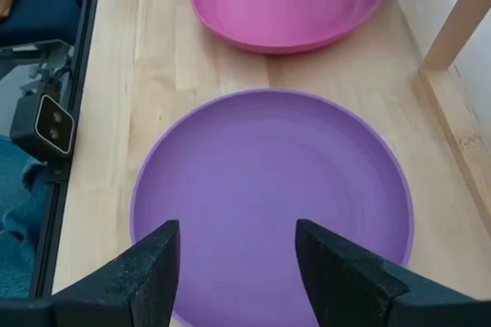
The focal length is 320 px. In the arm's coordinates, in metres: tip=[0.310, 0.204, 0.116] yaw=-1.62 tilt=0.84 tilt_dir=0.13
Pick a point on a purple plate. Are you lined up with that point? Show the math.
Purple plate: at (270, 159)
Going straight down, the gripper lands at: (260, 283)
Offset right in the picture ≈ 0.014 m
Offset up in the picture ≈ 0.097 m
Picture right, in the arm's axes = (cos(yaw), sin(yaw)) = (cos(-1.62), sin(-1.62)) = (-0.049, -0.999)
Picture up, in the arm's axes = (-sin(yaw), cos(yaw)) = (0.999, -0.049)
Move = offset right * picture right + offset up * picture up = 0.014 * (-0.049, -0.999) + 0.097 * (0.999, -0.049) = (0.096, -0.019) m
Target = tip + move = (0.310, 0.204) + (0.096, -0.019) = (0.406, 0.185) m
Distance to move = sqrt(0.096^2 + (-0.019)^2) = 0.098 m
Lined up (within 0.02 m)? 0.098 >= 0.02, so no
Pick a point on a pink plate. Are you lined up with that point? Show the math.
Pink plate: at (264, 25)
Going straight down, the gripper lands at: (260, 283)
Offset right in the picture ≈ 0.022 m
Offset up in the picture ≈ 0.254 m
Picture right, in the arm's axes = (cos(yaw), sin(yaw)) = (cos(-1.62), sin(-1.62)) = (-0.049, -0.999)
Picture up, in the arm's axes = (-sin(yaw), cos(yaw)) = (0.999, -0.049)
Move = offset right * picture right + offset up * picture up = 0.022 * (-0.049, -0.999) + 0.254 * (0.999, -0.049) = (0.253, -0.034) m
Target = tip + move = (0.310, 0.204) + (0.253, -0.034) = (0.563, 0.170) m
Distance to move = sqrt(0.253^2 + (-0.034)^2) = 0.255 m
Lined up (within 0.02 m)? 0.255 >= 0.02, so no
